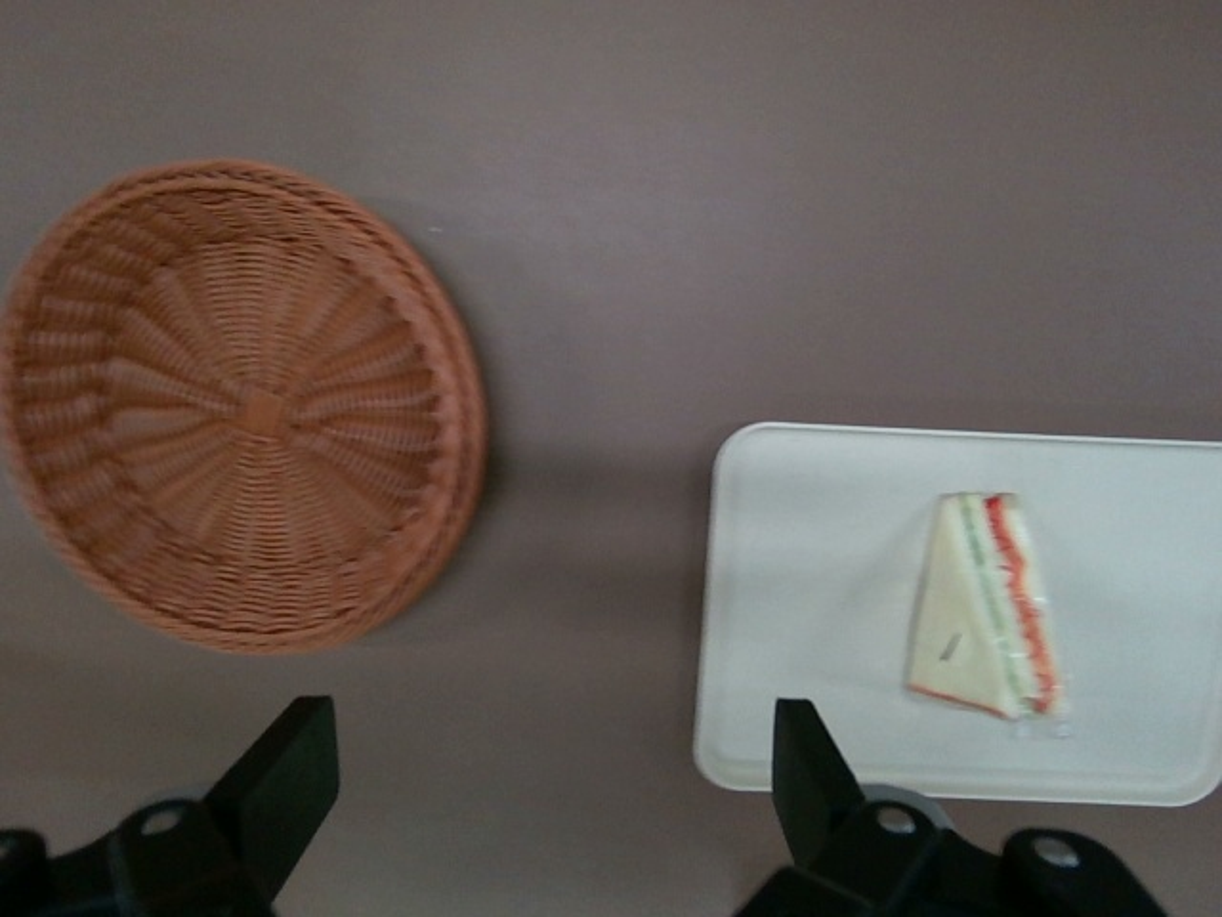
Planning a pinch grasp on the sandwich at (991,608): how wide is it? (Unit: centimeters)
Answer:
8.4 cm.
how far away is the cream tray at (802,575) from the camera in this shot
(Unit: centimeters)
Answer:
50.3 cm.
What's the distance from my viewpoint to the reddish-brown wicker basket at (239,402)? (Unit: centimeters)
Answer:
47.4 cm.
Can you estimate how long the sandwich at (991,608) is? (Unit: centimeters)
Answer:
15.2 cm.
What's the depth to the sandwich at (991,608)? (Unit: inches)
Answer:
19.8 in.
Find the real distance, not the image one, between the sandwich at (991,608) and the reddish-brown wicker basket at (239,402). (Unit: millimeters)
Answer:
519 mm.
